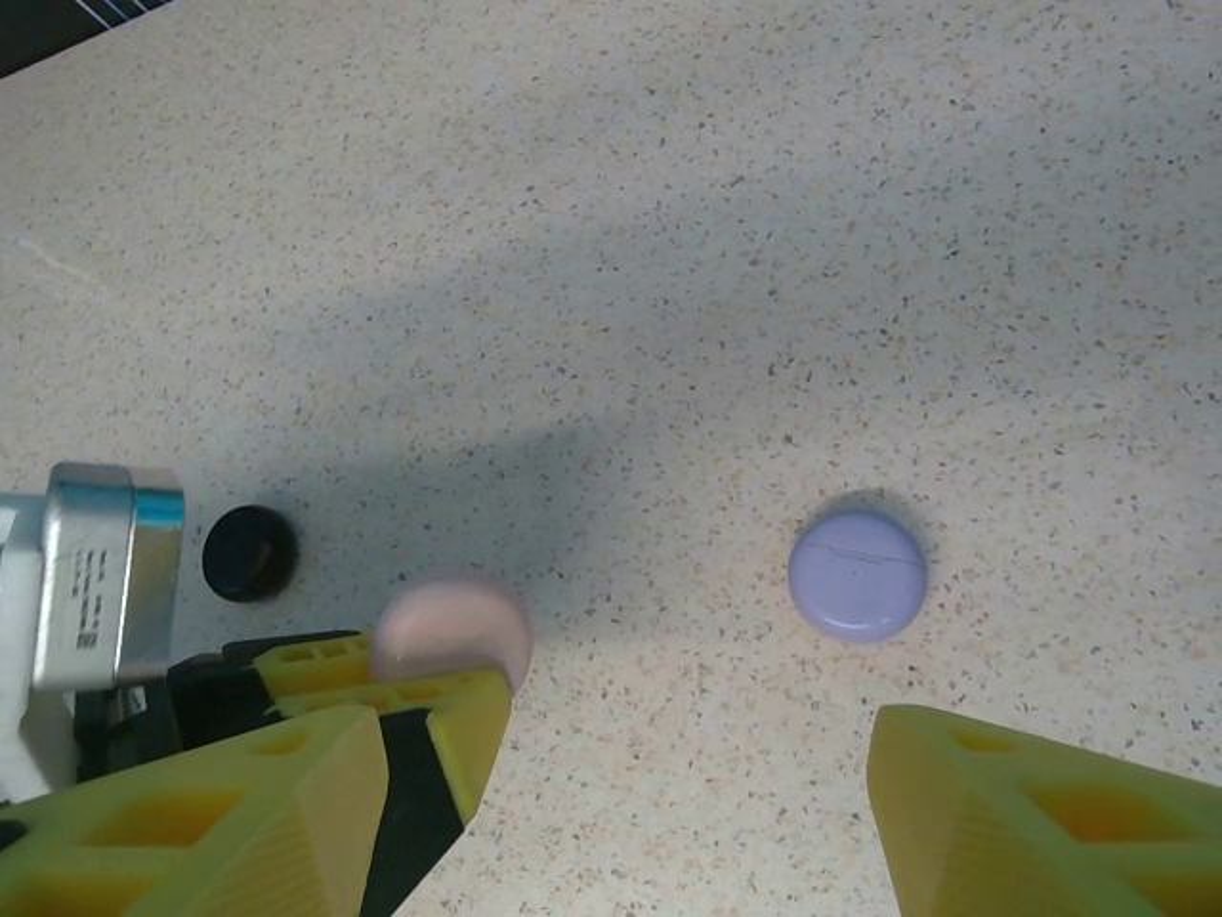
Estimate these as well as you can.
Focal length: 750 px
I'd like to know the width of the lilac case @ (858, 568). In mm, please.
48 mm wide.
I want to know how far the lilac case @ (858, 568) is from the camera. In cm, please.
The lilac case @ (858, 568) sits about 26.9 cm away.
